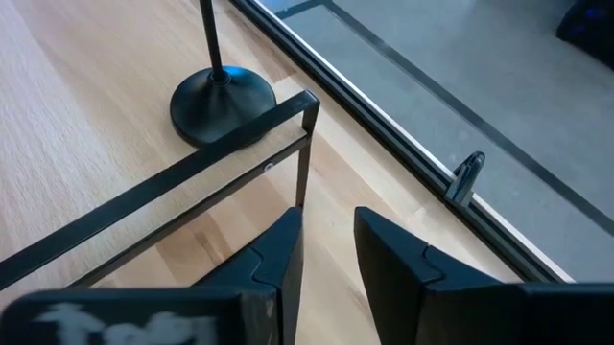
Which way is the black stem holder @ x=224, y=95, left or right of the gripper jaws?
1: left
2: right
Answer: 1: left
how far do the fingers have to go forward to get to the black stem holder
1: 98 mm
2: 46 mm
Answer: 1: 98 mm
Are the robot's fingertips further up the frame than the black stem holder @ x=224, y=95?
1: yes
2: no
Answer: 2: no
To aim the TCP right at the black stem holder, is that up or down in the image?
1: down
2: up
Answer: 2: up
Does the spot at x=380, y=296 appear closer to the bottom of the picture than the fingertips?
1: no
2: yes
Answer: 2: yes
